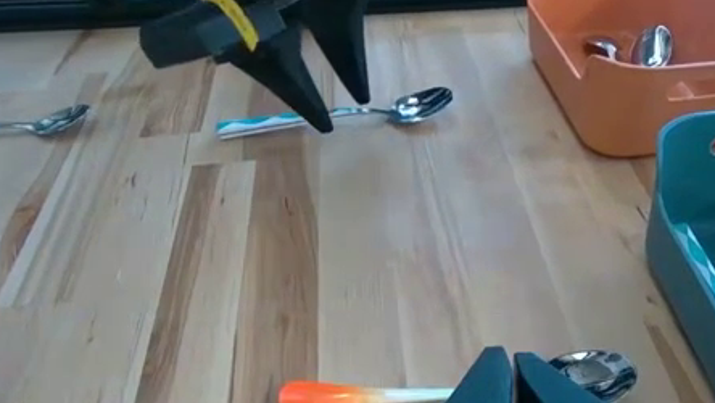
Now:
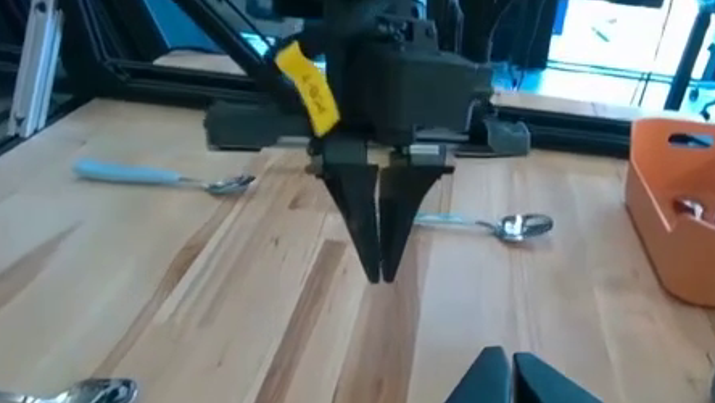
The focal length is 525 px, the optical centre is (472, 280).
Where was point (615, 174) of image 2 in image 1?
[517, 27]
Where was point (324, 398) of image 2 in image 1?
[223, 350]
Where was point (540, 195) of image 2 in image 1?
[435, 67]
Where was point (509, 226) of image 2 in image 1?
[404, 107]
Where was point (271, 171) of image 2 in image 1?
[110, 95]
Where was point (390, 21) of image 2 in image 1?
out of view
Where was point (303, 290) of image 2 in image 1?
[176, 232]
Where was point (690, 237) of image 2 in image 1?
[603, 81]
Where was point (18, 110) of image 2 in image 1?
out of view
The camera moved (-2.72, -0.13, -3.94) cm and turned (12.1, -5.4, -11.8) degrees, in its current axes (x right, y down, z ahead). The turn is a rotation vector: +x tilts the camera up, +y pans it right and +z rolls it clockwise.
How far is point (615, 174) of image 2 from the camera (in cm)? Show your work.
Same point in image 1: (517, 27)
Lens distortion: small
Corrected for the turn = (517, 27) rotated by (-12.1, 5.4, 11.8) degrees = (599, 167)
Disparity in x = 599 − 615 = -16 px
Pixels from centre = 599 − 472 = 127 px
Depth = (focal length × move right − pixels from centre × move ahead) ÷ disparity = (525 × (-2.72) − 127 × (-3.94)) ÷ (-16) = (-1428 − (-500.38)) ÷ (-16) = -927.62 ÷ (-16) = 58.0 cm
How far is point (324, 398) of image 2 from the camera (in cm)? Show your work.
Same point in image 1: (223, 350)
Lens distortion: small
Corrected for the turn = (223, 350) rotated by (-12.1, 5.4, 11.8) degrees = (252, 413)
Disparity in x = 252 − 324 = -72 px
Pixels from centre = 252 − 472 = -220 px
Depth = (focal length × move right − pixels from centre × move ahead) ÷ disparity = (525 × (-2.72) − (-220) × (-3.94)) ÷ (-72) = (-1428 − 866.8) ÷ (-72) = -2294.8 ÷ (-72) = 31.9 cm
